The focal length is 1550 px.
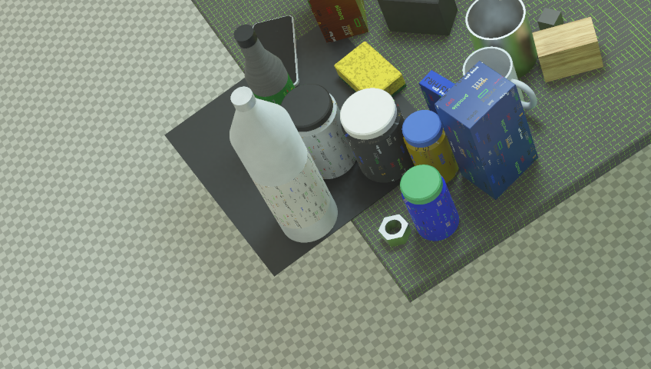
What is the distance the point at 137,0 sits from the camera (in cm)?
363.8

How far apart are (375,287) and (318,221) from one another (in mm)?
813

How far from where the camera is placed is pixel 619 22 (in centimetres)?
232.9

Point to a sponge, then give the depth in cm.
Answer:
(369,71), 237.1 cm

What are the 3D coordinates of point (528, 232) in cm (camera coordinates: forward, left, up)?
(300.5, -39.3, -9.3)

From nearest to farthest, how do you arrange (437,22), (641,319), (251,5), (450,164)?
(450,164), (437,22), (251,5), (641,319)

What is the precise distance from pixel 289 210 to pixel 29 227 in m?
1.30

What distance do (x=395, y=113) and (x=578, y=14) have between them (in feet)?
1.19

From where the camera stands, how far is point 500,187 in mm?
2212

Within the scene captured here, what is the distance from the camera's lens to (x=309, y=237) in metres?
2.26

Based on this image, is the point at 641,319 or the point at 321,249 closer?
the point at 641,319

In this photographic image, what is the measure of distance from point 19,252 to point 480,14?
140.6 cm

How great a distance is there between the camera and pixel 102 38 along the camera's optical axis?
11.828 ft

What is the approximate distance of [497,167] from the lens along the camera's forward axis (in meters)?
2.18

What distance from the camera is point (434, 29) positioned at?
2.40 m

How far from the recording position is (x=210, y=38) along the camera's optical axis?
11.511 feet

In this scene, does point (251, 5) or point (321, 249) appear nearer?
point (251, 5)

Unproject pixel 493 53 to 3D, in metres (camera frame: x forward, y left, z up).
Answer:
(2.264, -0.244, 0.191)
